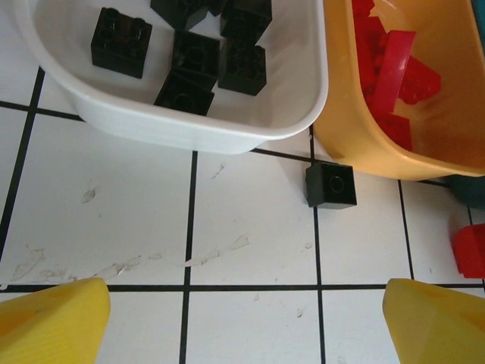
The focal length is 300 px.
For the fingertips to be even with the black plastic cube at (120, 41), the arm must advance 5.3in.
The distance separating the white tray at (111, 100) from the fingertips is 3.9in.
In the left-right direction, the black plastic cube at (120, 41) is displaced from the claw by 3.1in left.
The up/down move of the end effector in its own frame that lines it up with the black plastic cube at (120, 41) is 2.7in up.
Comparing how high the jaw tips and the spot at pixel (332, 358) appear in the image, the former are higher.
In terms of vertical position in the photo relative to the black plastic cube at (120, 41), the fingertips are further down.
